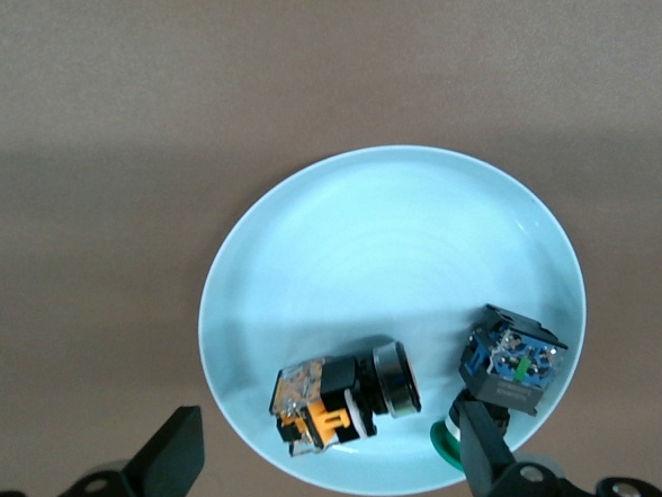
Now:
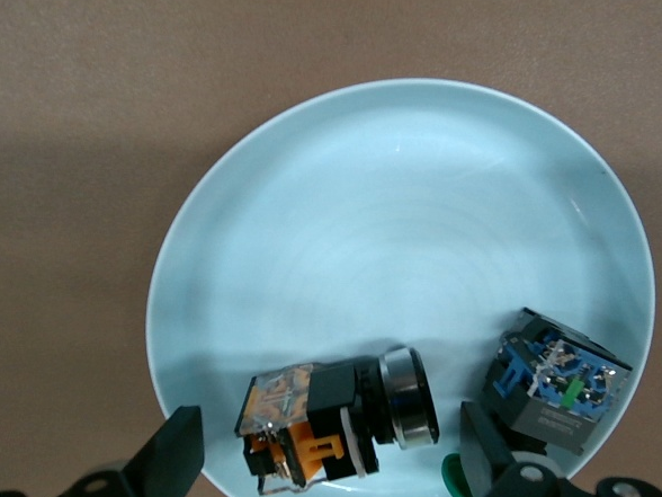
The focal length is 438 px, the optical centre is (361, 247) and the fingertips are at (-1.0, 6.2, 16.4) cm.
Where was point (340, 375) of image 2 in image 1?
[344, 365]
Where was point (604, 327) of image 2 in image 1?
[551, 314]
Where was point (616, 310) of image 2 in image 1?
[558, 301]
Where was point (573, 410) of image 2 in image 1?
[524, 382]
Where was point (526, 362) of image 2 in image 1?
[486, 347]
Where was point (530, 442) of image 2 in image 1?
[495, 408]
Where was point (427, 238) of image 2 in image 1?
[407, 256]
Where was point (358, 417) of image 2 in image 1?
[358, 395]
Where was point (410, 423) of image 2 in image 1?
[397, 397]
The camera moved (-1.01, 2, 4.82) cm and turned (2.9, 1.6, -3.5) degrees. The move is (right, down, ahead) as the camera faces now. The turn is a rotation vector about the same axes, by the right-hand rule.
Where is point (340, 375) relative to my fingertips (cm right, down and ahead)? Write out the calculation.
In image 1: (344, 365)
Lens distortion: small
With the camera's turn undone = (344, 365) rotated by (-2.9, -1.6, 3.5) degrees = (323, 388)
Parallax in x = 323 − 340 = -17 px
Pixels from centre = 323 − 361 = -38 px
Depth = (focal length × move right − pixels from centre × move ahead) / parallax = (438 × (-1.01) − (-38) × 4.82) / (-17) = (-442.38 − (-183.16)) / (-17) = -259.22 / (-17) = 15.2 cm
Right of the camera = (x − centre x) × depth / focal length = (340 − 361) × 15.2 / 438 = -0.7 cm
Down from the camera = (y − centre y) × depth / focal length = (375 − 247) × 15.2 / 438 = 4.4 cm
From the fingertips = (right, down, depth) − fingertips = (-0.7, 4.4, 15.2) − (-1.0, 6.2, 16.4) = (0.3, -1.8, -1.2) cm
Between the fingers? no
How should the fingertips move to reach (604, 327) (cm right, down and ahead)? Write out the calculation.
In image 1: (551, 314)
Lens distortion: small
With the camera's turn undone = (551, 314) rotated by (-2.9, -1.6, 3.5) degrees = (533, 347)
Parallax in x = 533 − 604 = -71 px
Pixels from centre = 533 − 361 = 172 px
Depth = (focal length × move right − pixels from centre × move ahead) / parallax = (438 × (-1.01) − 172 × 4.82) / (-71) = (-442.38 − 829.04) / (-71) = -1271.42 / (-71) = 17.9 cm
Right of the camera = (x − centre x) × depth / focal length = (604 − 361) × 17.9 / 438 = 9.9 cm
Down from the camera = (y − centre y) × depth / focal length = (327 − 247) × 17.9 / 438 = 3.3 cm
From the fingertips = (right, down, depth) − fingertips = (9.9, 3.3, 17.9) − (-1.0, 6.2, 16.4) = (10.9, -2.9, 1.5) cm
Between the fingers? no
